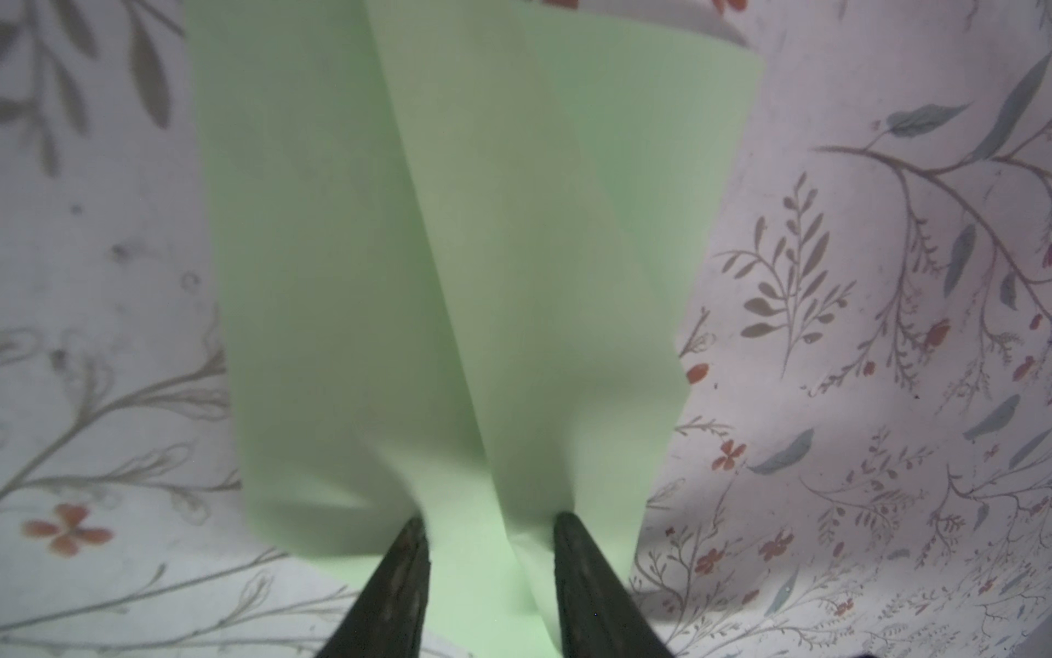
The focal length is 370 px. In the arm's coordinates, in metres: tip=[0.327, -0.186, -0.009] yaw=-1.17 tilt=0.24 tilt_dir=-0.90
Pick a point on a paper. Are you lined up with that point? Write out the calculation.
Paper: at (458, 309)
Going straight down, the gripper lands at: (488, 522)
Offset right in the picture: about -0.005 m
Offset up in the picture: about 0.057 m
Picture right, in the arm's axes = (cos(yaw), sin(yaw)) = (cos(-1.17), sin(-1.17)) = (0.390, -0.921)
Picture up, in the arm's axes = (-sin(yaw), cos(yaw)) = (0.921, 0.390)
Move = offset right * picture right + offset up * picture up = -0.005 * (0.390, -0.921) + 0.057 * (0.921, 0.390) = (0.051, 0.027) m
Target = tip + move = (0.327, -0.186) + (0.051, 0.027) = (0.378, -0.159) m
Length of the move = sqrt(0.051^2 + 0.027^2) = 0.058 m
Lined up (within 0.02 m)? 0.058 >= 0.02, so no
